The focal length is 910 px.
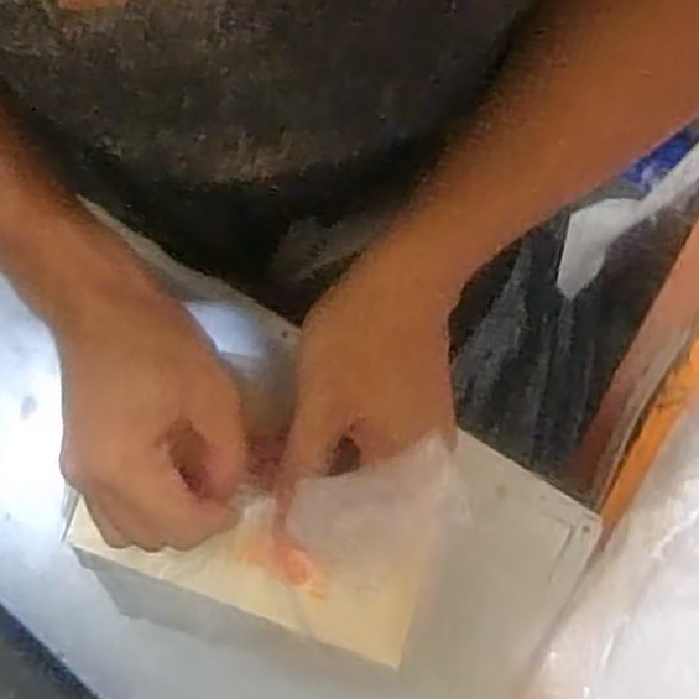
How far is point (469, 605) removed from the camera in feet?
1.760

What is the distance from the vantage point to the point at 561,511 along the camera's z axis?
55.0cm

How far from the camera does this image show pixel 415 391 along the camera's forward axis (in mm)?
421

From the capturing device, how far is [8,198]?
0.377m

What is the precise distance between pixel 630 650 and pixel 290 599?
190mm

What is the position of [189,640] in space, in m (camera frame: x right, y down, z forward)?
(-0.092, 0.158, 0.516)

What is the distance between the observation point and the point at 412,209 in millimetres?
407

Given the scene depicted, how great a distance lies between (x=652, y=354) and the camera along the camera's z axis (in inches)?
24.78

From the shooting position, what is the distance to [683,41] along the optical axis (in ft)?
1.244

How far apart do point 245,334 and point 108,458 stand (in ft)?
0.566

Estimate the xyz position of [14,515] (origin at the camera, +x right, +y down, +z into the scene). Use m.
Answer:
(-0.194, 0.095, 0.510)

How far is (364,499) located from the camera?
47.1 centimetres

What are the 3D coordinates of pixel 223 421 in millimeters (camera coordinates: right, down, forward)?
(-58, 31, 407)

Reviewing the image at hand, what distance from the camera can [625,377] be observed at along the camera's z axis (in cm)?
64.5
